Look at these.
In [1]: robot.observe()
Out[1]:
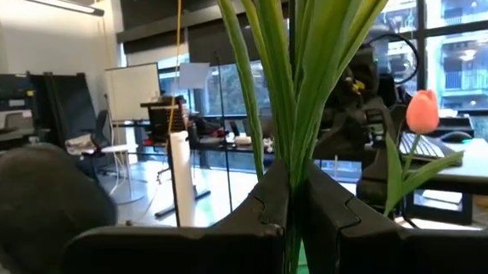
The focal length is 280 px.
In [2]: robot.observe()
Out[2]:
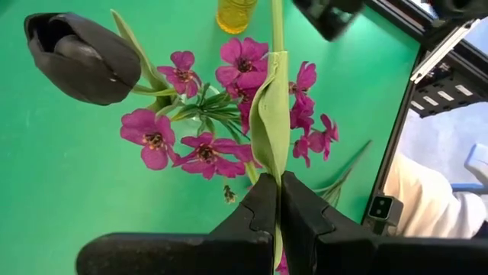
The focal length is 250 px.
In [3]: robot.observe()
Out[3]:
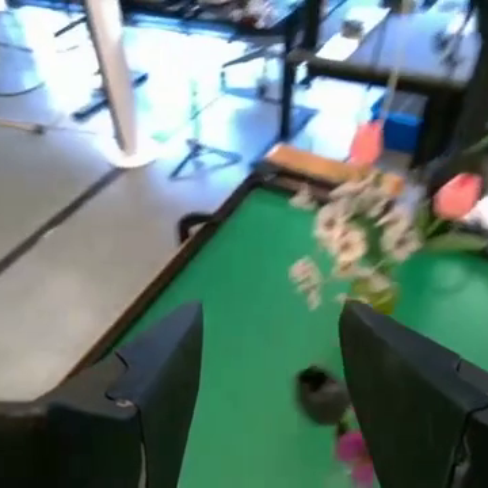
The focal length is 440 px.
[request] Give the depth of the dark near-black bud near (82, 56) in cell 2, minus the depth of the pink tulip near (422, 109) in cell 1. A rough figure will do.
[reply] -0.21 m
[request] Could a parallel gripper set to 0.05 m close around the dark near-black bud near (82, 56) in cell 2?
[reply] yes
